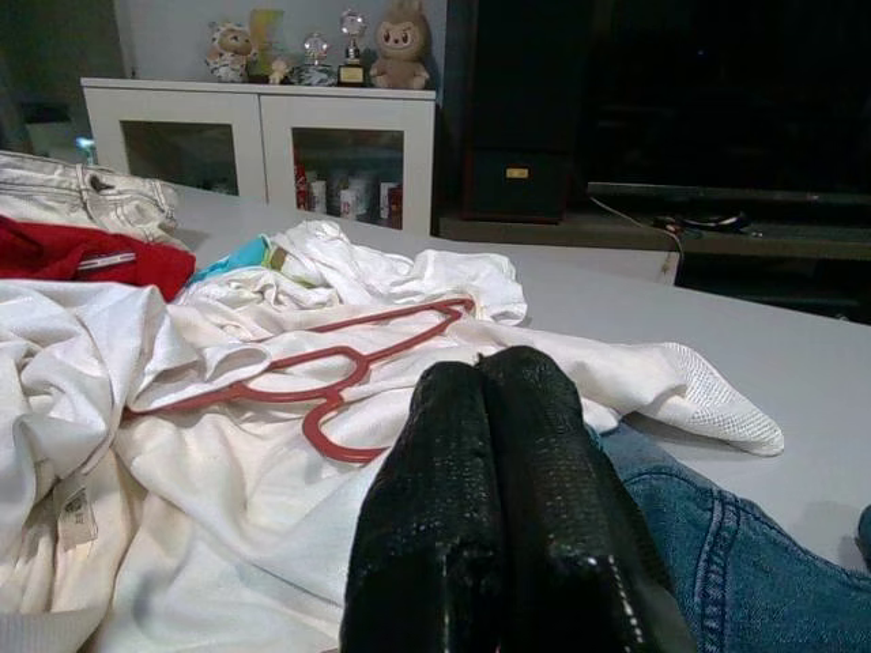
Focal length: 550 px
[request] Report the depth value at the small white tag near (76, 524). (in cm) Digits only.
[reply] 23.8
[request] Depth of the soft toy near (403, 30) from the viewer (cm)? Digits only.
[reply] 143.8
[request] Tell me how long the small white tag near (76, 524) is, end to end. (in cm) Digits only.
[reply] 2.9
